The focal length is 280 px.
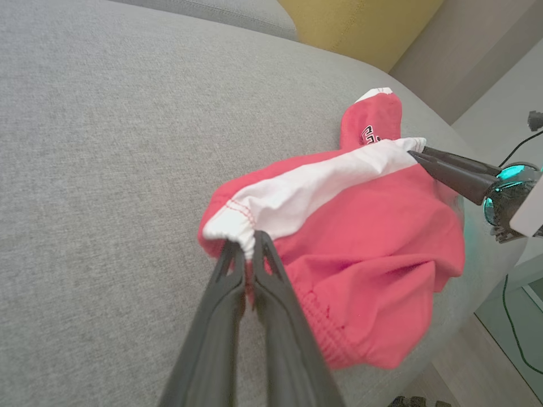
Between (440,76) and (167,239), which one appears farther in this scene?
(440,76)

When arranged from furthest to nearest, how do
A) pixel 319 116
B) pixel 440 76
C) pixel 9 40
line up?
pixel 440 76 > pixel 319 116 > pixel 9 40

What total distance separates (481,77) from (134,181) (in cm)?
105.7

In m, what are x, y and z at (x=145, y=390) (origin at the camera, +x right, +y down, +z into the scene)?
(-0.054, 0.081, 0.109)

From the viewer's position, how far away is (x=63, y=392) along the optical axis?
95 millimetres

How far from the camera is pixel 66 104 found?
16.5cm

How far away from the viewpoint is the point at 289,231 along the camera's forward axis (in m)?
0.120

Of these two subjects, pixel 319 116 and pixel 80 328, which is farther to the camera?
pixel 319 116

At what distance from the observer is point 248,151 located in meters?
0.219

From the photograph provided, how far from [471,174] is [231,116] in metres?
0.230

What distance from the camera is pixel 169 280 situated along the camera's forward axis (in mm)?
137

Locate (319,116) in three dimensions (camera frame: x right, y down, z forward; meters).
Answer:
(0.051, -0.094, 0.309)

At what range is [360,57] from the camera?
787 mm

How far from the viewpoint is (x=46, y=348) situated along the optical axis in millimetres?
98

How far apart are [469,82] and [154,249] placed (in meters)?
1.025

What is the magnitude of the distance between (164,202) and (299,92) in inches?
9.05

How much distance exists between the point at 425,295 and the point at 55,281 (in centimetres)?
17.6

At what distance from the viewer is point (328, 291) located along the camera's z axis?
108 millimetres

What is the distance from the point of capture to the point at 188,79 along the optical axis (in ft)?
0.791

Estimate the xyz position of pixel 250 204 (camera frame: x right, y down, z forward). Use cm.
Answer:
(-0.8, 0.0, 10.4)

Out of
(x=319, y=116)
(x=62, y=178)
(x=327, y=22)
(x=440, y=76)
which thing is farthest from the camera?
(x=440, y=76)

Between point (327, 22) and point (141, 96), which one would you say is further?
point (327, 22)

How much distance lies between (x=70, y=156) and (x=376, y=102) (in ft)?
0.926
